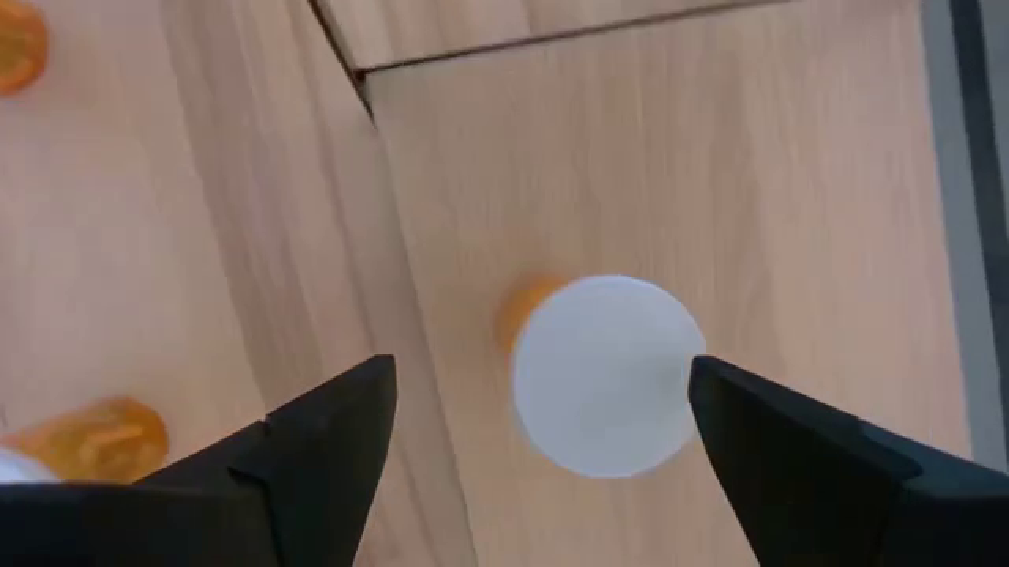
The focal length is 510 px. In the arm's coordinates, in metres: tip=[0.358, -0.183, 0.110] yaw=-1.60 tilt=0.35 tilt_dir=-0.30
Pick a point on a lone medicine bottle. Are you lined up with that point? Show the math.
Lone medicine bottle: at (603, 375)
Spot straight below the gripper: (548, 371)
Gap right in the image ~ 0.012 m
Gap up in the image ~ -0.002 m
Image right, in the arm's axes = (cos(yaw), sin(yaw)) = (cos(-1.60), sin(-1.60)) = (-0.029, -1.000)
Image up, in the arm's axes = (-sin(yaw), cos(yaw)) = (1.000, -0.029)
Move = gap right * image right + gap up * image up = 0.012 * (-0.029, -1.000) + (-0.002) * (1.000, -0.029) = (-0.002, -0.012) m
Target = tip + move = (0.358, -0.183) + (-0.002, -0.012) = (0.356, -0.195) m
Distance to move = sqrt((-0.002)**2 + (-0.012)**2) = 0.012 m
Lined up (within 0.02 m)? 0.012 < 0.02, so yes
